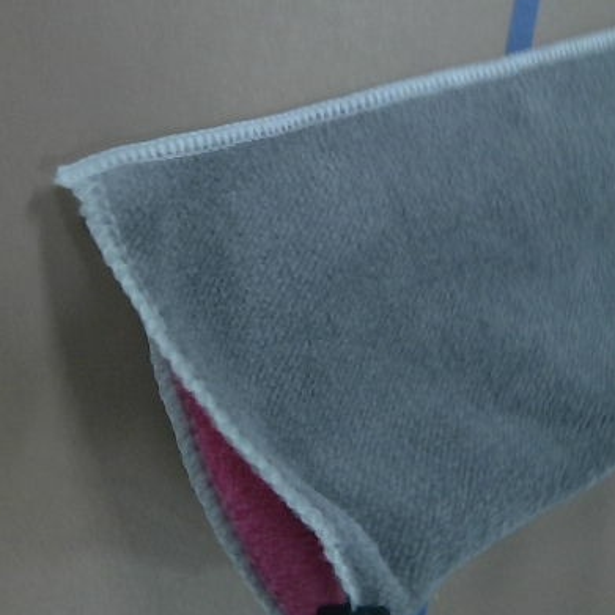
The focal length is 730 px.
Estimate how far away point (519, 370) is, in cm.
22.2
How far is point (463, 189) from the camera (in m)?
0.22
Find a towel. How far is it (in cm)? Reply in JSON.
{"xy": [430, 298], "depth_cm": 21.5}
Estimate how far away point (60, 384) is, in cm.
17.3
